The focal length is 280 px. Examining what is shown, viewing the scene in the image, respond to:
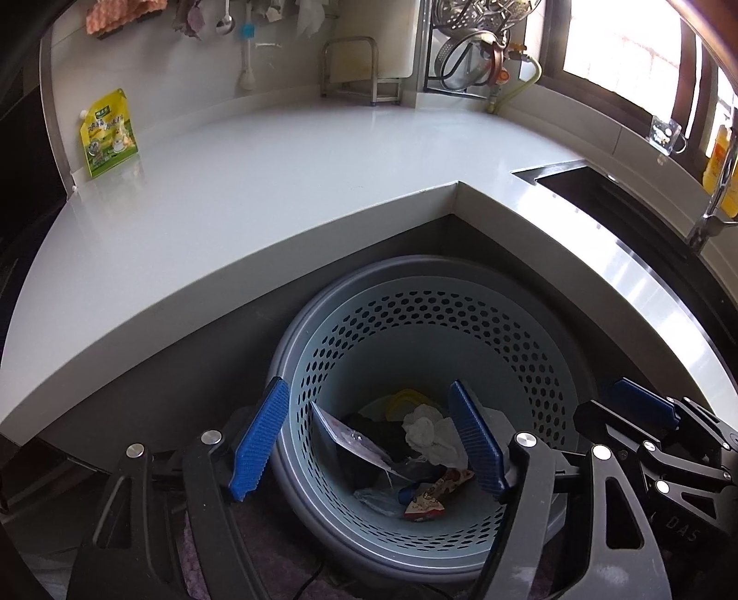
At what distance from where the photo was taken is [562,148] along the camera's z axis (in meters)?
0.47

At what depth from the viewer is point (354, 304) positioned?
254mm

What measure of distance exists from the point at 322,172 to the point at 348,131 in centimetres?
15.5

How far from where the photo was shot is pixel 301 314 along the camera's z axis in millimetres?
212

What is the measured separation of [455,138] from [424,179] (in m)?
0.19

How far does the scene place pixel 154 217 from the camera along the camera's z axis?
190 mm

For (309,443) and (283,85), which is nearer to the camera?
(309,443)

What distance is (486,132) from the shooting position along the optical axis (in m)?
0.41

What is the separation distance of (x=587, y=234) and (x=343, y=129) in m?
0.33

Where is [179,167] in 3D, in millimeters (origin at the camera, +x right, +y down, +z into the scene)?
(-242, -180, 268)

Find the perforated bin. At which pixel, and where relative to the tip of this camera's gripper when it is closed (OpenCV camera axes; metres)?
(521, 369), offset (0.166, 0.031, 0.140)

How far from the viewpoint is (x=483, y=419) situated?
0.09 m

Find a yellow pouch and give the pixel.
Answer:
[109,134]

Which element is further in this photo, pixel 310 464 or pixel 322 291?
pixel 322 291

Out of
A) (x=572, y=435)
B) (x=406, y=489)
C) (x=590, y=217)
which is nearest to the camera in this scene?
(x=572, y=435)

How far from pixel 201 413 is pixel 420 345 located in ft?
0.84

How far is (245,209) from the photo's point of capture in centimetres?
18.9

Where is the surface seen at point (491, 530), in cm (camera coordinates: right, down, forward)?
(9.7, 17.6, 15.7)

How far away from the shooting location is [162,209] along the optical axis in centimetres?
19.9
